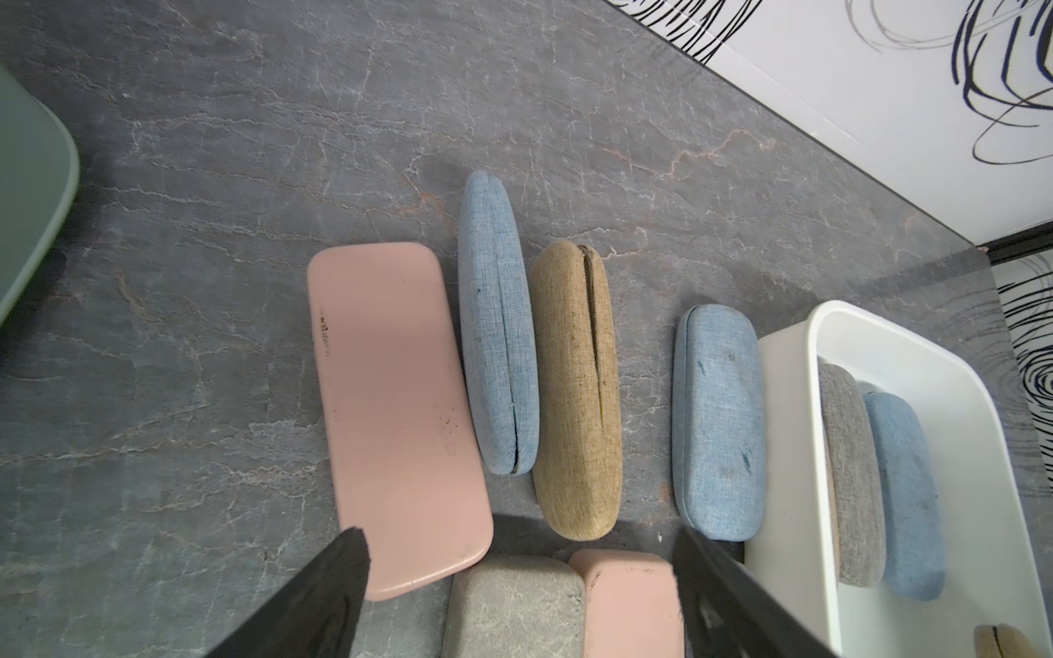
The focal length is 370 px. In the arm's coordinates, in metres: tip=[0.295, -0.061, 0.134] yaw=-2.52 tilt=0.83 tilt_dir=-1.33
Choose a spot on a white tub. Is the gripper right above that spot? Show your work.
White tub: at (868, 622)
Where the gripper would land: (448, 498)
Error right in the picture ~ 0.358 m
Error up in the picture ~ -0.109 m
Picture right, in the arm's axes = (cos(yaw), sin(yaw)) = (cos(-2.52), sin(-2.52)) = (-0.813, -0.582)
Picture up, in the arm's axes = (-sin(yaw), cos(yaw)) = (0.582, -0.813)
Move = error right * picture right + error up * picture up = 0.358 * (-0.813, -0.582) + (-0.109) * (0.582, -0.813) = (-0.354, -0.120) m
New position = tip + move = (0.295, -0.061) + (-0.354, -0.120) = (-0.059, -0.181) m
Distance to move = sqrt((-0.354)**2 + (-0.120)**2) = 0.374 m
Lined up (within 0.02 m)? 0.374 >= 0.02, so no
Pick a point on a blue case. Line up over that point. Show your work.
Blue case: at (718, 385)
Where the gripper would land: (448, 498)
Error right in the picture ~ 0.192 m
Error up in the picture ~ 0.063 m
Picture right, in the arm's axes = (cos(yaw), sin(yaw)) = (cos(-2.52), sin(-2.52)) = (-0.813, -0.582)
Picture up, in the arm's axes = (-sin(yaw), cos(yaw)) = (0.582, -0.813)
Move = error right * picture right + error up * picture up = 0.192 * (-0.813, -0.582) + 0.063 * (0.582, -0.813) = (-0.119, -0.163) m
New position = tip + move = (0.295, -0.061) + (-0.119, -0.163) = (0.176, -0.224) m
Distance to move = sqrt((-0.119)**2 + (-0.163)**2) = 0.202 m
Lined up already (within 0.02 m)? 0.202 >= 0.02, so no
